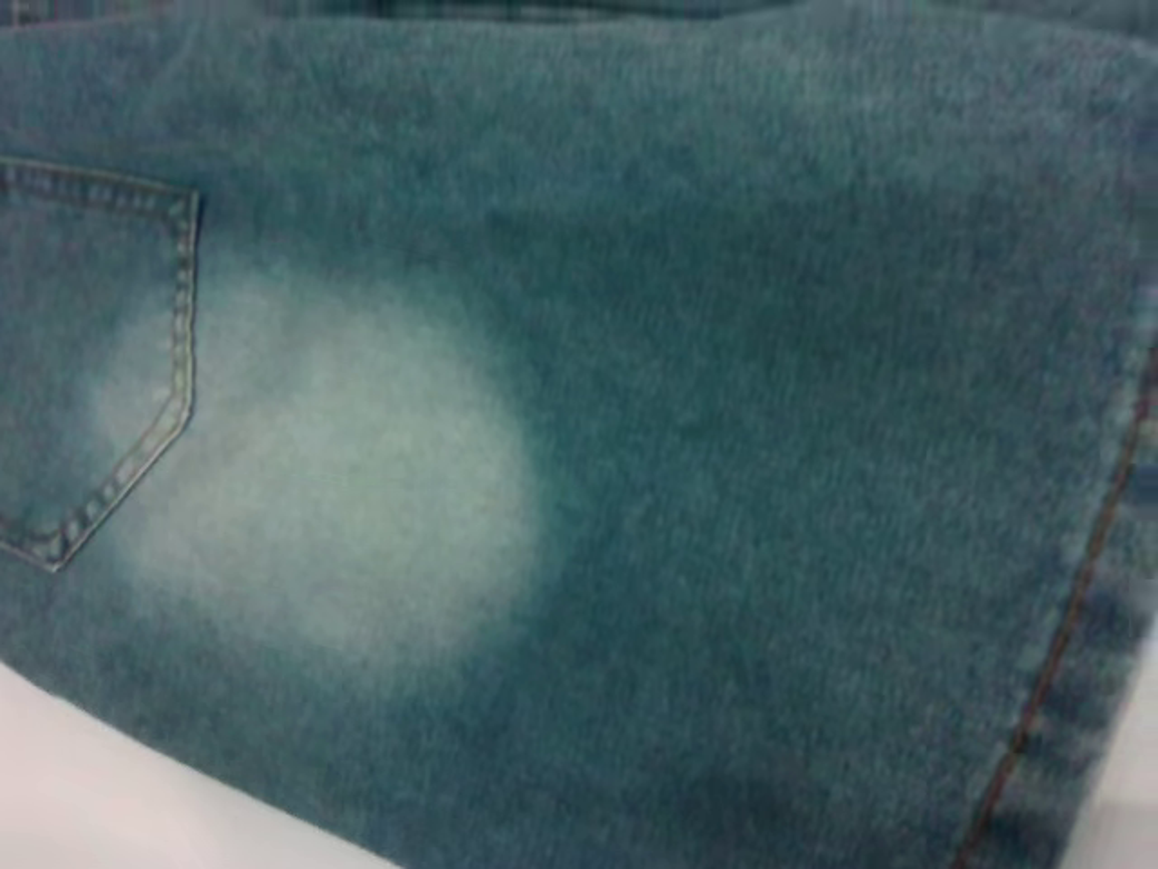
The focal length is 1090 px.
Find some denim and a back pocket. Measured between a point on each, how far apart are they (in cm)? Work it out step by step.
Denim: at (569, 448), depth ≈ 24.3 cm
Back pocket: at (98, 245), depth ≈ 33.3 cm
Difference across the image ≈ 15.6 cm
Depth difference = 33.3 − 24.3 = 9.0 cm
Total distance = √(difference across the image² + depth difference²) = √(15.6² + 9.0²) = 18.0 cm
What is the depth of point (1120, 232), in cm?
19.2
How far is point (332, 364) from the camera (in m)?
0.280
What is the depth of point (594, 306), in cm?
24.5
